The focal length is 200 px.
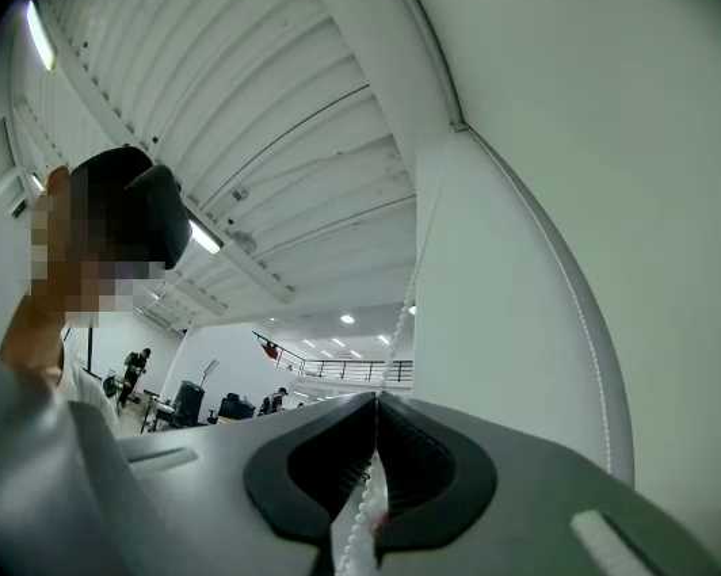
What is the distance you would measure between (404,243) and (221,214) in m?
1.645

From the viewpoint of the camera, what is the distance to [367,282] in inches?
76.22

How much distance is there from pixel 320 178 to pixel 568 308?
1.442 meters

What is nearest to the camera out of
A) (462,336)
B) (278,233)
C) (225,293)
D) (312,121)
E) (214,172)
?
(462,336)

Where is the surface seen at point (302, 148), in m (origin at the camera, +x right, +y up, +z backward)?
(-0.368, 0.860, -1.124)

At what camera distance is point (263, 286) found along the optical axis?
220.6cm

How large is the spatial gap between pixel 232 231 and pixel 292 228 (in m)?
0.669

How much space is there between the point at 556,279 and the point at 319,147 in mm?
1340

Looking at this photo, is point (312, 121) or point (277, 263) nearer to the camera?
point (312, 121)

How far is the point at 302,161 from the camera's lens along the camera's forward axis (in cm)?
120.2

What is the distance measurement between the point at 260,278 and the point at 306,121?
65.15 inches

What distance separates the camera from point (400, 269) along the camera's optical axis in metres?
1.806

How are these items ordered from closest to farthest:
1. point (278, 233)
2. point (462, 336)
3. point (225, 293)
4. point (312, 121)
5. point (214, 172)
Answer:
point (462, 336)
point (312, 121)
point (214, 172)
point (278, 233)
point (225, 293)

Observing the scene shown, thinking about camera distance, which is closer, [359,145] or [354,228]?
[359,145]

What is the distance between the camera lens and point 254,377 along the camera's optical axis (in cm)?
476.2

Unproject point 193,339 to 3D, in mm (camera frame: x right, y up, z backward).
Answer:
(-3836, -1113, -3932)

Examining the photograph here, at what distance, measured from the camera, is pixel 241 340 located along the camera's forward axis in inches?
187.08

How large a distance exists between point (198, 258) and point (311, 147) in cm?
218.8

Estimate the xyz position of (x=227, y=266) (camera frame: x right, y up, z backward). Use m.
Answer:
(-1.651, 0.278, -2.324)

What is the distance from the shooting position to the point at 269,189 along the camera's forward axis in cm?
139.9

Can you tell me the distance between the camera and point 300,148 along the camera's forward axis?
1.125 meters

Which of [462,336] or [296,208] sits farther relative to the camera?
[296,208]

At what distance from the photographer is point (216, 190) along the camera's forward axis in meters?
1.439
